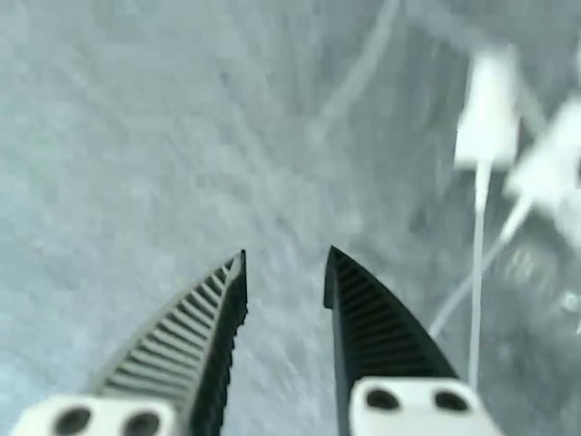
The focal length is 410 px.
<question>Determine whether the spot at pixel [40, 290] or the spot at pixel [559, 105] is closer to the camera. Tell me briefly.</question>
<answer>The spot at pixel [559, 105] is closer.</answer>
<question>Checking: how far is the spot at pixel [218, 48] from my camera right now, in centimeters? Tell me briefly.</question>
<answer>It's about 16.2 centimeters away.</answer>
<question>Roughly how far is the spot at pixel [318, 313] from the spot at pixel [280, 156] in the actual scene, in centimeters? Tell me briefly.</question>
<answer>Somewhere around 7.5 centimeters.</answer>
<question>what is distance between the spot at pixel [218, 48] and the spot at pixel [40, 290]
Use centimeters. Tell me briefly.</question>
<answer>Estimated: 14.1 centimeters.</answer>
<question>Camera-to-spot at pixel [318, 313] range, in centimeters? Tell me briefly.</question>
<answer>About 19.3 centimeters.</answer>
<question>Could you check if the spot at pixel [546, 353] is closer to the camera than 7.8 centimeters?</question>
<answer>no</answer>
